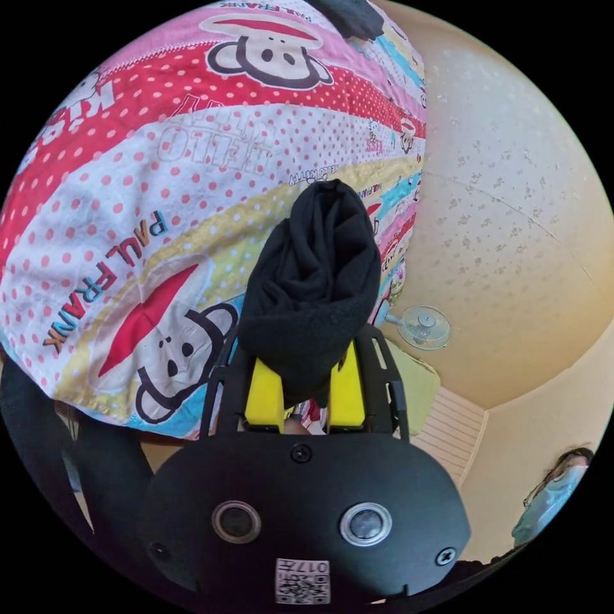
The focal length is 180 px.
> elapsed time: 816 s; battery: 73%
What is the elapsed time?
816 s
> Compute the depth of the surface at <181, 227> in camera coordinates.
about 12.1cm
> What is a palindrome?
A palindrome is a word or phrase that reads the same forwards and backwards.
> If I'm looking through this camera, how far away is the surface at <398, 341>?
about 200.9cm
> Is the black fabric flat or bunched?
Bunched
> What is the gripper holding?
A bunched-up black cloth
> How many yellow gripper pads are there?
Two
